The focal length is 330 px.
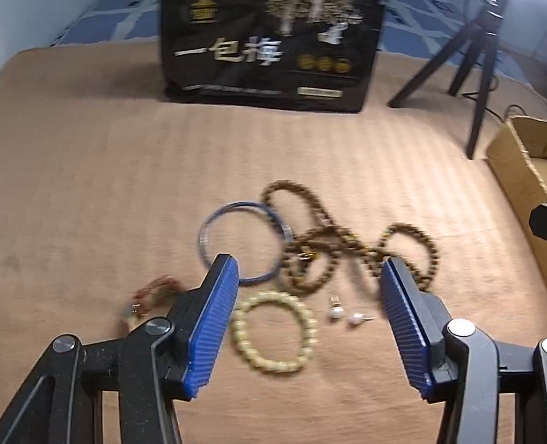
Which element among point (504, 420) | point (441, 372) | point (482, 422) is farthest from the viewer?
point (504, 420)

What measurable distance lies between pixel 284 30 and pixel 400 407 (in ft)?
1.16

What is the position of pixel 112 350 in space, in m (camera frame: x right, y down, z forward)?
(-0.044, 0.036, 0.078)

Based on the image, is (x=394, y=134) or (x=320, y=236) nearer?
(x=320, y=236)

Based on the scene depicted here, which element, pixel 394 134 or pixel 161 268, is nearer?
pixel 161 268

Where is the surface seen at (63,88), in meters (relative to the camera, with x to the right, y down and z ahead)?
(-0.278, -0.160, 0.340)

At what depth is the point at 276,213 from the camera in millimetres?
276

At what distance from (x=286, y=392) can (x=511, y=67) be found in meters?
0.78

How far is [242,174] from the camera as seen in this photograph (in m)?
0.30

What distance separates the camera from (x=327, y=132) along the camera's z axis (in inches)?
13.40

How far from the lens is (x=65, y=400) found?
5.5cm

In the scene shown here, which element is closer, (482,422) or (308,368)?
(482,422)

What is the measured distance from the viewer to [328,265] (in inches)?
10.06

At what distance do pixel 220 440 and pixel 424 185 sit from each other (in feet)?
0.96

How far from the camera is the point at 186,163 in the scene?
0.30 metres

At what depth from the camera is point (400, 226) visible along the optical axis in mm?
278

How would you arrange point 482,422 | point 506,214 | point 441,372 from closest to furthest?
point 482,422
point 441,372
point 506,214

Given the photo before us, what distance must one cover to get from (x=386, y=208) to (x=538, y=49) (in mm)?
2205

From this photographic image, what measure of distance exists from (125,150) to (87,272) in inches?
5.13

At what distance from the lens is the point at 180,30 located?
0.939 feet

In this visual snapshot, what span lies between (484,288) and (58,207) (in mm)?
391

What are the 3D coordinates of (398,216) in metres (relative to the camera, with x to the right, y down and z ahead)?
(0.114, -0.003, 0.288)

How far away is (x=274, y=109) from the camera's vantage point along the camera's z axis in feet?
1.16
